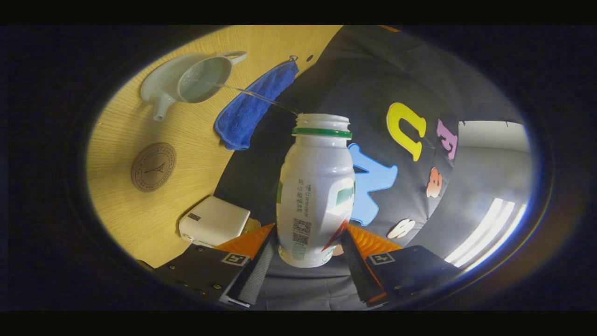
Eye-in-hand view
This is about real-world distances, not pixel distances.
Q1. How far is the spot at <347, 180> from the spot at <310, 144>?
A1. Best guess: 0.036m.

Q2. Let me check the distance from the spot at <242, 261> to the spot at <321, 250>.
A2. Around 0.072m.

Q3. Is the spot at <318, 173> more than 0.1m from where the picture was taken?
A3. No.

Q4. Tell me if the spot at <321, 250> is nearer to the camera than 0.21m.
A4. Yes.

Q5. What distance is the spot at <347, 180> from the camera at?
A5. Around 0.091m.

Q6. From where this photo was taken, how far away is the spot at <272, 248>?
A6. About 0.119m.

Q7. Which one's further back, the spot at <242, 261> or the spot at <321, 234>?
A7. I'd go with the spot at <321, 234>.

